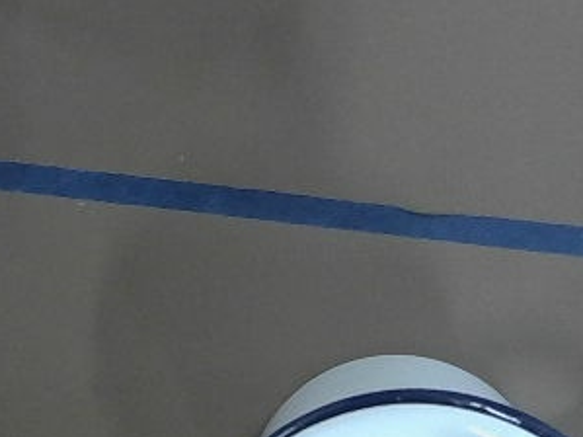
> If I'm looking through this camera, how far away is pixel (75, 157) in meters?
It's 0.307m away.
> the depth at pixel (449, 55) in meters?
0.297m from the camera.
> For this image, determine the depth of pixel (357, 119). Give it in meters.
Somewhere near 0.300m.
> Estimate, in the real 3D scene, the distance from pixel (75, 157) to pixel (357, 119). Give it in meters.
Roughly 0.096m in a straight line.
